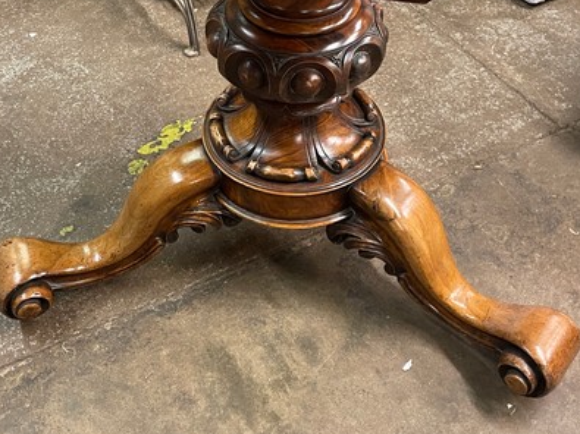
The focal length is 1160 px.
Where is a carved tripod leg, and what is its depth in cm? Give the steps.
Position in the image: (445, 288)
Edges: (351, 191), (560, 379)
Apparent size = sqrt((560 - 351)**2 + (379 - 191)**2) = 281 px
Physical size ~ 36.2 cm
Distance from the camera = focal length * physical size / apparent size = 1160 * 36.2 / 281 = 149.4 cm
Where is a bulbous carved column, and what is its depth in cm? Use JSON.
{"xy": [292, 103], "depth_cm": 140.5}
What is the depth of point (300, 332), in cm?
159.3
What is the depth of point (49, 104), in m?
1.979
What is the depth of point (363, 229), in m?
1.515
